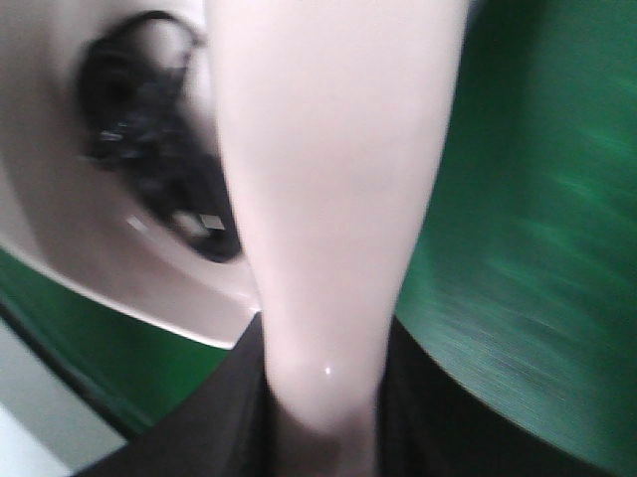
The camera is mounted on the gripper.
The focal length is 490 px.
What's the straight distance from pixel (x=367, y=156) over to pixel (x=533, y=214) in m?
Approx. 0.150 meters.

Looking at this photo, what's the depth of pixel (x=332, y=273) in m?
Approx. 0.087 meters.

Between pixel (x=367, y=156) and pixel (x=533, y=214), which is nearer the lens?
Pixel (x=367, y=156).

How far is pixel (x=258, y=362) from where the picture was taken in m?
Approx. 0.093 meters.

Can you tell how far pixel (x=181, y=409) is from the camera in m?
Approx. 0.078 meters.

What's the length of the vector from pixel (x=355, y=86) to pixel (x=409, y=130) in m?
Approx. 0.012 meters.

Pixel (x=355, y=86) is how far from the camera in m?
Approx. 0.077 meters.

Where along the depth axis is pixel (x=409, y=130), counting from the camera in m?
Approx. 0.083 meters.

